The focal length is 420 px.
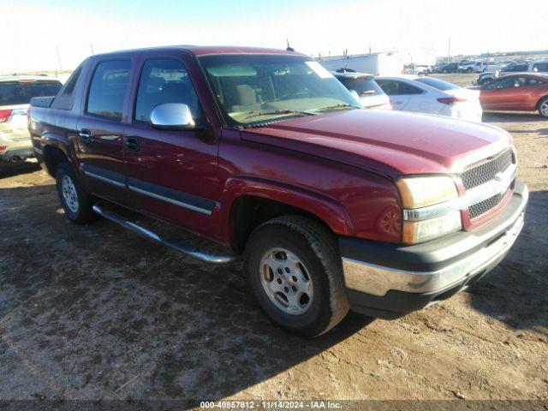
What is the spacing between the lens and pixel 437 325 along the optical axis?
3.00 metres

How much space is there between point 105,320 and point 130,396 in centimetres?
93

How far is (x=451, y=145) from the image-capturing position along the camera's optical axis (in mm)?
2535

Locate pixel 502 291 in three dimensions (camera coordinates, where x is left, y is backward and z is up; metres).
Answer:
(-1.82, -3.35, -0.69)

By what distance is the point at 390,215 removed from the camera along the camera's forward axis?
2.18 metres

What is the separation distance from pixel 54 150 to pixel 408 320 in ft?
15.5

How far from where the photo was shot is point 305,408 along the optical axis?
234cm

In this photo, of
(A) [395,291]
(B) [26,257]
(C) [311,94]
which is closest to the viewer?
(A) [395,291]

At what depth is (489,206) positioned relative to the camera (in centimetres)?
262

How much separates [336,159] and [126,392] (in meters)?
1.83

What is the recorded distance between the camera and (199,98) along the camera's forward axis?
10.3 ft

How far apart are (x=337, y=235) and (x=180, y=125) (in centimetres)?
135

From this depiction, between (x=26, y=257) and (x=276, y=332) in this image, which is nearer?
(x=276, y=332)

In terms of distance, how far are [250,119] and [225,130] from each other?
0.24 metres

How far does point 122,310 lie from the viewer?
335 centimetres

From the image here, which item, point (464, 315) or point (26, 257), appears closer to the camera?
point (464, 315)

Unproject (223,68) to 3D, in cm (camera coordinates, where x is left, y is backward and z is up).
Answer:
(40, -331, 108)

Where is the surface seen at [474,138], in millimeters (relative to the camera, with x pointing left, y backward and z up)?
(-1308, -2738, 438)

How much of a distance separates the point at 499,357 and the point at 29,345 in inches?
124

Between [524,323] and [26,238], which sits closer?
[524,323]

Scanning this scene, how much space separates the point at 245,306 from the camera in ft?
11.0

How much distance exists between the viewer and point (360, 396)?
7.88ft

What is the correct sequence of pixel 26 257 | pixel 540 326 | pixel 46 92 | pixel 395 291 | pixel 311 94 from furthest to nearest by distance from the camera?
pixel 46 92
pixel 26 257
pixel 311 94
pixel 540 326
pixel 395 291
